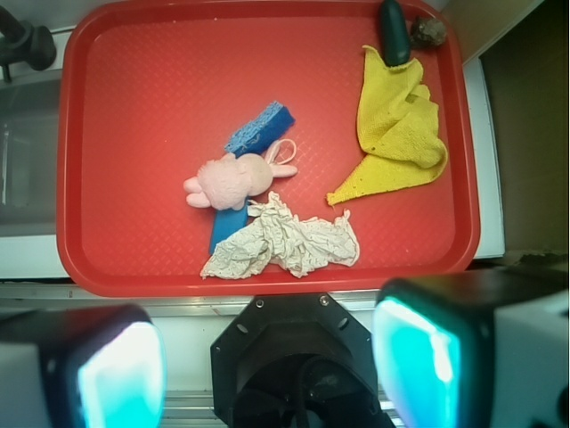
how far away is the spot at 198,98 from the camera in this shot
No need to be exact.

Measured from the camera, the spot at 198,98 is 0.29 meters away.

Please tell me the depth of the dark cylinder seen at 394,31 as seen from the camera. No need to be exact.

Looking through the camera, the dark cylinder seen at 394,31 is about 0.28 meters away.

How far from the camera would you say the spot at 566,204 is? No need to be exact.

The spot at 566,204 lies at roughly 0.22 meters from the camera.

Camera-to-spot at 239,217 range? No need to be exact.

The distance between the lens and the spot at 239,217 is 0.26 meters.

Work out how far the spot at 370,268 is from the dark cylinder seen at 394,31. No need to be exact.

The real-world distance between the spot at 370,268 and the dark cylinder seen at 394,31 is approximately 0.24 meters.

